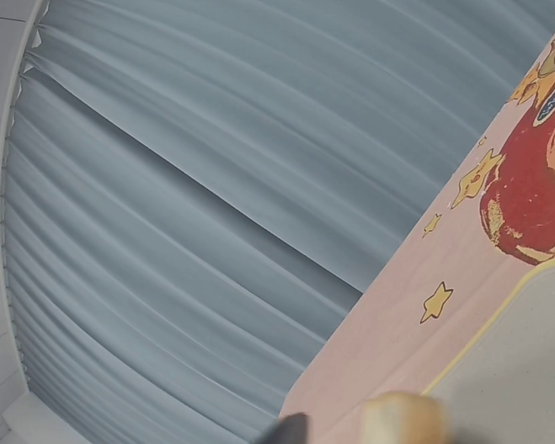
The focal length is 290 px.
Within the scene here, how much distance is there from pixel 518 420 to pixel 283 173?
924mm

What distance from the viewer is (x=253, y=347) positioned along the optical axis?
3.908ft

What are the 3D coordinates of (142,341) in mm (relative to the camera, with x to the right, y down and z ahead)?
(-736, 587, 1422)

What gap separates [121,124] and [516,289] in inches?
51.75

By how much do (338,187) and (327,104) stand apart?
0.260m

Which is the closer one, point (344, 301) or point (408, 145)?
point (408, 145)

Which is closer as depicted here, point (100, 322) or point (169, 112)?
point (169, 112)

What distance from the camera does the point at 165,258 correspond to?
1.210 m

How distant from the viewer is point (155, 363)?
1.440 metres

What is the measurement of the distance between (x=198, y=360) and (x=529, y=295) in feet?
4.846

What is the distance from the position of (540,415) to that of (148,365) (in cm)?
177.8

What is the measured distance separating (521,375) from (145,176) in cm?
124.4

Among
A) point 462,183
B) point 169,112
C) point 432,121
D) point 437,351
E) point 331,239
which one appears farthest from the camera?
point 169,112

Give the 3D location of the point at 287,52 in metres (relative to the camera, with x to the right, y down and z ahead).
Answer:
(0.008, -0.537, 0.873)

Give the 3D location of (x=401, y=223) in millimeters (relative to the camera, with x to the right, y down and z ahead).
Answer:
(389, -3, 855)

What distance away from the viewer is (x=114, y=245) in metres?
1.303

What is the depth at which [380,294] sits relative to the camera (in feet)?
1.113

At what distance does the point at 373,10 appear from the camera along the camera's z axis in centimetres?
75.1

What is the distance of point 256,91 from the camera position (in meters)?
0.938

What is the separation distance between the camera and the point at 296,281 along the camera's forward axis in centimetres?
98.5

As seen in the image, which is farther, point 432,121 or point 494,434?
point 432,121

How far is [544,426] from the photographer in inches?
1.92

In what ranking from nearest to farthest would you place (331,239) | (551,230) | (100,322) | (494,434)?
(494,434), (551,230), (331,239), (100,322)
